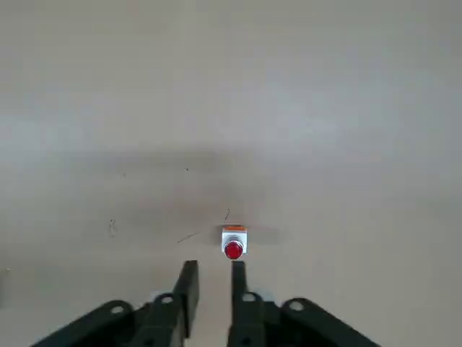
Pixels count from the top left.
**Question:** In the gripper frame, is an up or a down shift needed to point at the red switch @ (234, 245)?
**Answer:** down

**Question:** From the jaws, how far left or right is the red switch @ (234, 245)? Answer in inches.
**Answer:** right: 0.4 inches

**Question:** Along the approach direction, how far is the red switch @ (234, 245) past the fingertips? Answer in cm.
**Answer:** about 22.2 centimeters

